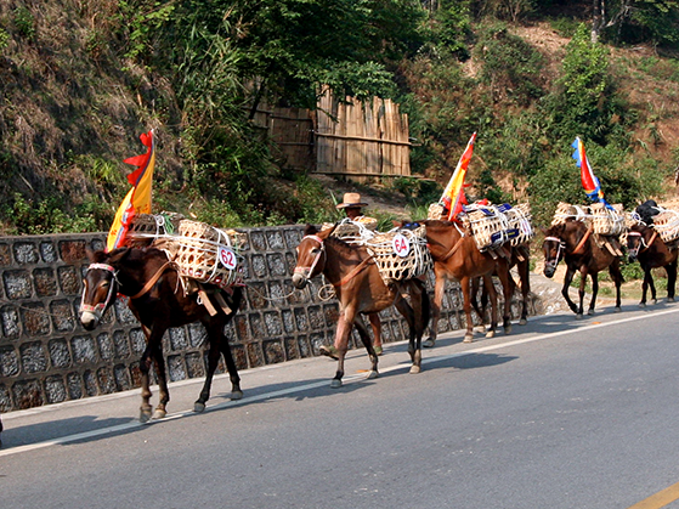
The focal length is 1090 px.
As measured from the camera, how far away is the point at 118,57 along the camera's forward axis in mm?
21322

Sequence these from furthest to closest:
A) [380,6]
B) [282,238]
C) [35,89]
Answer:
[380,6]
[35,89]
[282,238]

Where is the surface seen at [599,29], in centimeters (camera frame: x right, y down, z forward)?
(1468, -1272, 6023)

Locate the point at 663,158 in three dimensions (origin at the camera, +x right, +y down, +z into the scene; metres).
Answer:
(16.28, -4.80, 53.51)

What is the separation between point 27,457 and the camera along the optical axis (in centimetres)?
877

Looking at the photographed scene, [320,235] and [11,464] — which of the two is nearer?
[11,464]

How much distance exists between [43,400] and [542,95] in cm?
4306

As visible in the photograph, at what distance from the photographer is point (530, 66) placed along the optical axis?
171 feet

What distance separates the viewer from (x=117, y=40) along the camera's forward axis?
21560mm

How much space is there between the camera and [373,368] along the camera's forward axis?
492 inches

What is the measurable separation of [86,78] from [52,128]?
1872 mm

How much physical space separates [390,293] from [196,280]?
8.49ft

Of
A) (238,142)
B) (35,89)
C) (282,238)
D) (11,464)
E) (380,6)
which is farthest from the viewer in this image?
(380,6)

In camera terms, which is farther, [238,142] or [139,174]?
[238,142]

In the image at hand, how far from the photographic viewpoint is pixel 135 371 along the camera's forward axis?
39.7 feet

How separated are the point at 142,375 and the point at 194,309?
971 mm

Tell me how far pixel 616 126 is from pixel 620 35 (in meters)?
14.5

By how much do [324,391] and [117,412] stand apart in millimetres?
2075

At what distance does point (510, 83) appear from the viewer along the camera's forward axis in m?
50.8

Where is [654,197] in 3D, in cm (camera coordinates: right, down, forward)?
(1057, -190, 3592)

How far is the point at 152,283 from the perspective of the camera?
1036 cm

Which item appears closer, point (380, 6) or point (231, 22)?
point (231, 22)

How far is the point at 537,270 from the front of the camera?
26373 mm
